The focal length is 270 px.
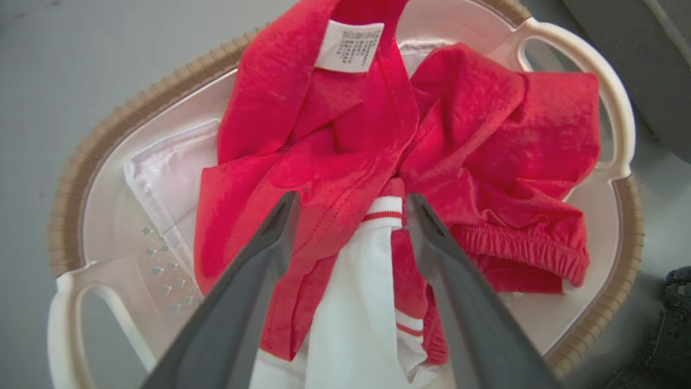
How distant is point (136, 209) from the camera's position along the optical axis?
0.464 feet

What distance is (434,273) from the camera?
77mm

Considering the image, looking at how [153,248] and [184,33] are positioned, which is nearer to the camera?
[153,248]

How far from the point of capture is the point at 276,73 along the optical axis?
0.12 m

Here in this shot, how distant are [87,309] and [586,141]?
269mm

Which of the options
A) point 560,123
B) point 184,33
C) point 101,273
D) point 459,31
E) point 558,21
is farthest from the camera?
point 558,21

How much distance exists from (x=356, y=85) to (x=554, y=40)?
0.407 ft

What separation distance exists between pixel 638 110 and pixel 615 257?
0.29 metres

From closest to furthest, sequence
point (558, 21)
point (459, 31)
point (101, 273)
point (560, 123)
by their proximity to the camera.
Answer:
point (101, 273) → point (560, 123) → point (459, 31) → point (558, 21)

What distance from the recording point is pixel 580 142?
14.6cm

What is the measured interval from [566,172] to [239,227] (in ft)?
0.64

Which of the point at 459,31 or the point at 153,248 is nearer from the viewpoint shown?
the point at 153,248

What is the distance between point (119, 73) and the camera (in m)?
0.26

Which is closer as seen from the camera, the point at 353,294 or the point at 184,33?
the point at 353,294

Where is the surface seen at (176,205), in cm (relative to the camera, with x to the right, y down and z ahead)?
(-10.6, 1.3, 16.0)

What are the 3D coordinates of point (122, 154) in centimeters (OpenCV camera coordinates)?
(-11.3, -1.5, 12.7)

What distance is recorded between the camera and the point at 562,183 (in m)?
0.16

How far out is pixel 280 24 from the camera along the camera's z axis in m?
0.11

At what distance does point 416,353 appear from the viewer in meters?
0.15

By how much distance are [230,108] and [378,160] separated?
0.09 metres

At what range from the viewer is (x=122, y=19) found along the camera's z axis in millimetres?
268

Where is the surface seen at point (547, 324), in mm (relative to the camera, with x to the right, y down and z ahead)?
(123, 85, 154)

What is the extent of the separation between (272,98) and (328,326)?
0.407 ft
